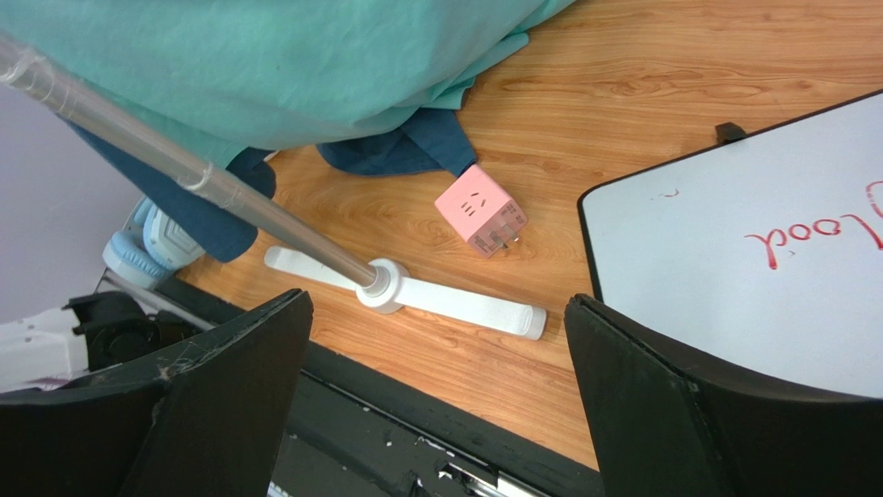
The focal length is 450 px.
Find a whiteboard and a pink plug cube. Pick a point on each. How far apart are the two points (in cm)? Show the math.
Whiteboard: pixel (734, 235), depth ≈ 28.5 cm
Pink plug cube: pixel (477, 206), depth ≈ 42.2 cm
Gap in the image plane ≈ 15.7 cm
Depth gap = 42.2 - 28.5 = 13.7 cm
Total distance = √(gap in the image plane² + depth gap²) = √(15.7² + 13.7²) = 20.8 cm
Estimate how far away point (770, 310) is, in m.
0.23
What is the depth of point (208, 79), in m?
0.37
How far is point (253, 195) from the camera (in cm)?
32.2
